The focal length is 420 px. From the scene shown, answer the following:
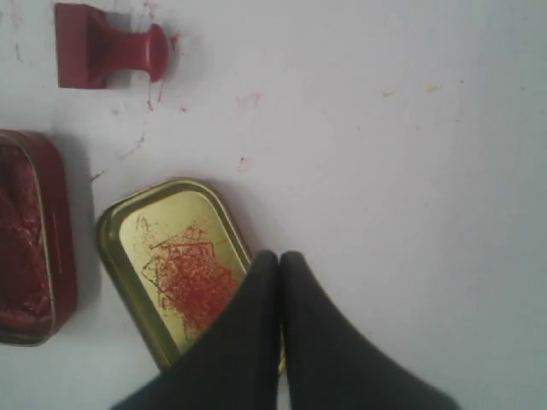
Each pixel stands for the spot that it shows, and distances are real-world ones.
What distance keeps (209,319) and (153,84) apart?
139 mm

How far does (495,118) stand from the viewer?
8.12 inches

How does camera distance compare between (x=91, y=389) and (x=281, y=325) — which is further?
(x=91, y=389)

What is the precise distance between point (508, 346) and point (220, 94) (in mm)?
204

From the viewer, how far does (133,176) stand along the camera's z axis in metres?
0.242

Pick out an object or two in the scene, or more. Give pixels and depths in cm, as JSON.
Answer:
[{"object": "gold lid", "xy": [162, 239], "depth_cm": 24.5}, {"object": "ink tin", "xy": [64, 256], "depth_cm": 25.3}]

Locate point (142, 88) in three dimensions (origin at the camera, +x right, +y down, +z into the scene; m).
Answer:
(-0.072, -0.054, 0.233)

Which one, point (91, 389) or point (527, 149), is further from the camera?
point (91, 389)

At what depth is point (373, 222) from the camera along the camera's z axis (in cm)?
22.5

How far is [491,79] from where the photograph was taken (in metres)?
0.203

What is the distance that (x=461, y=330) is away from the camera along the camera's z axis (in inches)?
8.99

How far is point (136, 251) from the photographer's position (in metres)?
0.250

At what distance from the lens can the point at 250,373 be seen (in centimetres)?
6.7

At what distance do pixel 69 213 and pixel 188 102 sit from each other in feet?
0.328

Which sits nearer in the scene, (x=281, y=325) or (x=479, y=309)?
(x=281, y=325)

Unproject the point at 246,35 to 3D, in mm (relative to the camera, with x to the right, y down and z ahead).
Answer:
(-13, -78, 219)

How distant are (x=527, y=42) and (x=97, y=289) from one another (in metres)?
0.269

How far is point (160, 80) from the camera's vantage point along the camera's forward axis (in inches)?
9.08
